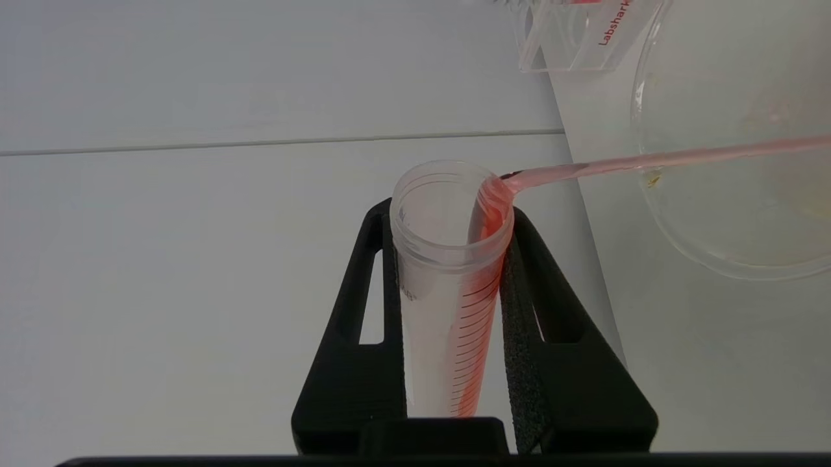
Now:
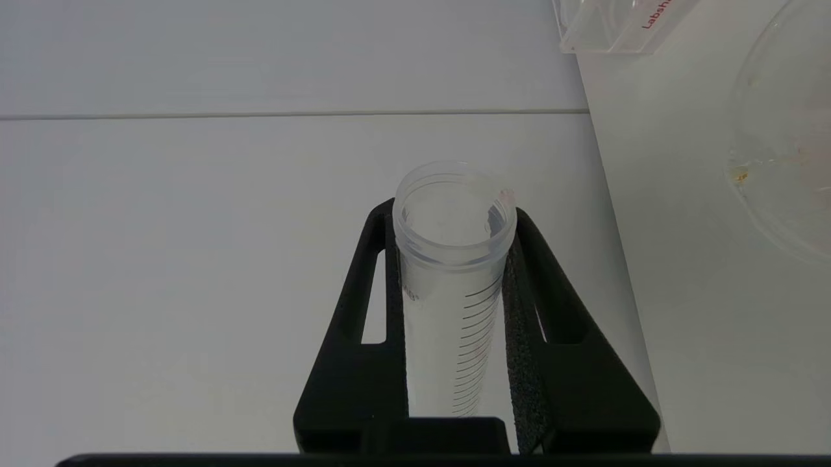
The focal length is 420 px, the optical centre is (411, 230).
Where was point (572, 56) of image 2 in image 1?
[547, 77]
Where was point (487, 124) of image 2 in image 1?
[461, 147]
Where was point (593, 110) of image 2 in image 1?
[567, 127]
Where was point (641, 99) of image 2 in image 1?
[609, 116]
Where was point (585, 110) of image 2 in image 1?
[559, 129]
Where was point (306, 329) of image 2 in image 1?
[271, 357]
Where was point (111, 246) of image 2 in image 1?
[83, 275]
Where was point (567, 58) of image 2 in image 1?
[542, 79]
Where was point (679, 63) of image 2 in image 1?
[639, 78]
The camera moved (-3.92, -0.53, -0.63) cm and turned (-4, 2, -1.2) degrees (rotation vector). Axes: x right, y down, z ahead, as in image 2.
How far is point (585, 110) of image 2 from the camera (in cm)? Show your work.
Match in image 1: (559, 129)
Lens distortion: small
Without the rotation = (559, 129) rotated by (4, -2, 1.2) degrees = (548, 102)
Shift in x = 548 - 585 = -37 px
Pixels from centre = 548 - 411 = 137 px
Depth = (focal length × move right - pixels from centre × move ahead) / shift = (420 × (-3.92) - 137 × (-0.63)) / (-37) = (-1646.4 - (-86.31)) / (-37) = -1560.09 / (-37) = 42.2 cm
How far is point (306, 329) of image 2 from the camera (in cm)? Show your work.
Match in image 1: (271, 357)
Lens distortion: small
Without the rotation = (271, 357) rotated by (4, -2, 1.2) degrees = (255, 324)
Shift in x = 255 - 306 = -51 px
Pixels from centre = 255 - 411 = -156 px
Depth = (focal length × move right - pixels from centre × move ahead) / shift = (420 × (-3.92) - (-156) × (-0.63)) / (-51) = (-1646.4 - 98.28) / (-51) = -1744.68 / (-51) = 34.2 cm
